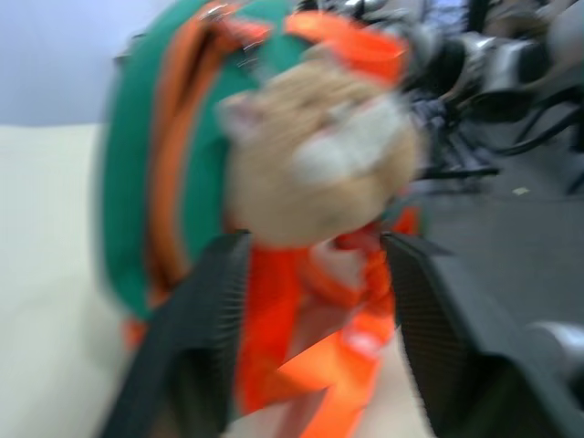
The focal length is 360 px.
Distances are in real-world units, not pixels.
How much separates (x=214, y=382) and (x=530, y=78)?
417 mm

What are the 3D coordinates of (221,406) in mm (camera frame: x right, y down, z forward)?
(-14, 36, 70)

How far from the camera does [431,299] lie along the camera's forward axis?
7.0 centimetres

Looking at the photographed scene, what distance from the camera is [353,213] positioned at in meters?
0.132

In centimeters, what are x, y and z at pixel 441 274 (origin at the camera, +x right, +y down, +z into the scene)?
(2.9, 1.1, 7.1)

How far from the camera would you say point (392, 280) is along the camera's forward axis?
97 millimetres

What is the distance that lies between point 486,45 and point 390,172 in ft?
1.088

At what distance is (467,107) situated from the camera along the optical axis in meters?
0.389

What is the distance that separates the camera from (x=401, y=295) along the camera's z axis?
0.089 m

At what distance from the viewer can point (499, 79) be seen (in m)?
0.362

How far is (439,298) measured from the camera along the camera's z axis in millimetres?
67

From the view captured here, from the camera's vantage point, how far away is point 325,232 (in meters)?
0.135

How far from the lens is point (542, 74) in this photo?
1.148 feet

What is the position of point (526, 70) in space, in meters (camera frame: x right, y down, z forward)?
(0.232, -0.148, 0.352)
